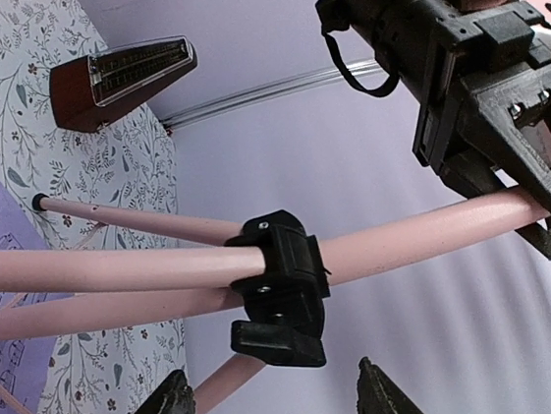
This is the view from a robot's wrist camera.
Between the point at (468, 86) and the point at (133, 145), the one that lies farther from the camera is the point at (133, 145).
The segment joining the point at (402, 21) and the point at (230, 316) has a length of 57 cm.
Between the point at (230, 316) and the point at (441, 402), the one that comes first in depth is the point at (441, 402).
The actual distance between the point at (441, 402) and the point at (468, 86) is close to 55 cm.
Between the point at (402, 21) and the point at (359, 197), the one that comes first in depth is the point at (402, 21).
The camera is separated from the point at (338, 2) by 19 cm.
